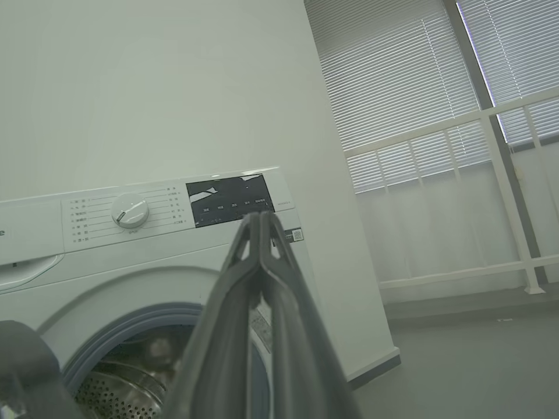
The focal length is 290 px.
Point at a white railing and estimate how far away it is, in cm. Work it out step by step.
Pixel: (527, 262)
Endpoints: (493, 107), (540, 266)
Span in pixels = sqrt((540 - 493)**2 + (266 - 107)**2) = 166 px
Actual span ~ 80.0 cm
Distance from the camera = focal length * actual span / span in pixels = 290 * 80.0 / 166 = 139.8 cm
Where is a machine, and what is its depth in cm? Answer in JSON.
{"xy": [87, 263], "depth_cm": 41.8}
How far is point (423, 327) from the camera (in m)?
1.497
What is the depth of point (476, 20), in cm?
137.6
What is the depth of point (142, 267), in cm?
44.7
